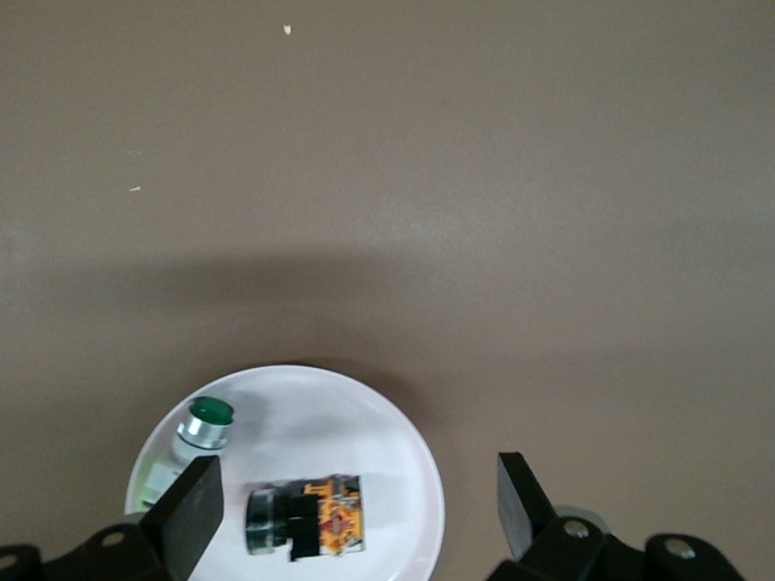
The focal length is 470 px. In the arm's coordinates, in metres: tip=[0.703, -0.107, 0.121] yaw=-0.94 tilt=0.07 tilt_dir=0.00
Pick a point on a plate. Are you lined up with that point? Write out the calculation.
Plate: at (308, 423)
Where the gripper would land: (361, 384)
Error right in the picture ≈ -0.034 m
Error up in the picture ≈ -0.026 m
Picture right, in the arm's axes = (cos(yaw), sin(yaw)) = (cos(-0.94), sin(-0.94)) = (0.590, -0.808)
Picture up, in the arm's axes = (-sin(yaw), cos(yaw)) = (0.808, 0.590)
Move = error right × picture right + error up × picture up = -0.034 × (0.590, -0.808) + (-0.026) × (0.808, 0.590) = (-0.041, 0.012) m
Goal = tip + move = (0.703, -0.107) + (-0.041, 0.012) = (0.662, -0.095) m
Length of the move = √((-0.041)² + 0.012²) = 0.043 m
Lined up (within 0.02 m)? 0.043 ≥ 0.02, so no
